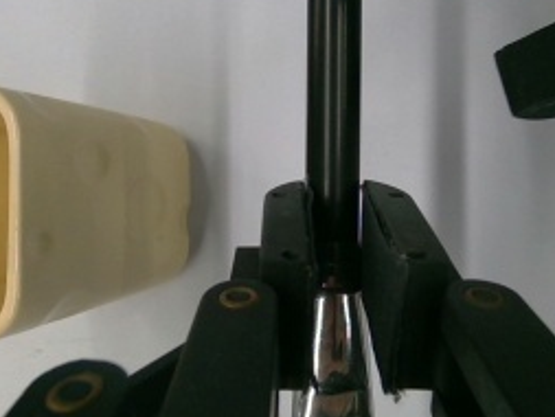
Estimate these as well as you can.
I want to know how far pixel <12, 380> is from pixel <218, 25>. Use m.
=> 0.252 meters.
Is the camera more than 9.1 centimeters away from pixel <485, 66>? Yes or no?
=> Yes.
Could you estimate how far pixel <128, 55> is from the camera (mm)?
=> 258 millimeters.
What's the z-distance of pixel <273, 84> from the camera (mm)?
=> 230 millimeters.
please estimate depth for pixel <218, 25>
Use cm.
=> 23.8 centimeters.
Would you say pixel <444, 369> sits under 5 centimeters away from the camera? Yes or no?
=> No.
